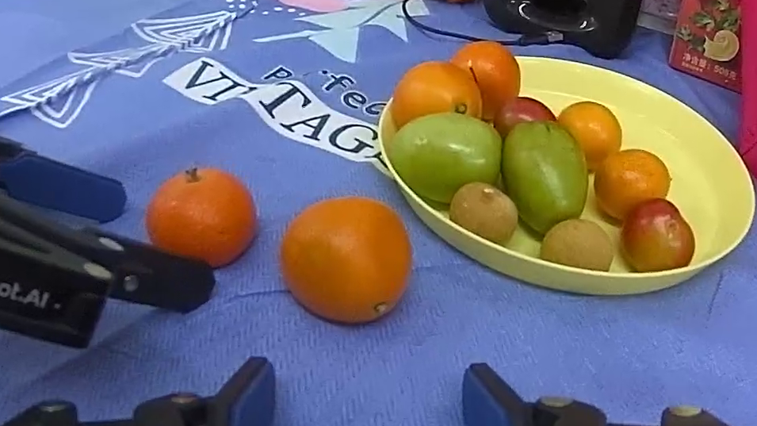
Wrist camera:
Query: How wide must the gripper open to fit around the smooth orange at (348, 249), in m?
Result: I'd say 0.042 m.
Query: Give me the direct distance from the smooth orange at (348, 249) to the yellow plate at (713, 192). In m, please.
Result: Just about 0.192 m.
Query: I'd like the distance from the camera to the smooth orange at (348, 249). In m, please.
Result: The smooth orange at (348, 249) sits about 0.179 m away.
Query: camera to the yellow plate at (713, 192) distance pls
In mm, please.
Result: Around 252 mm.
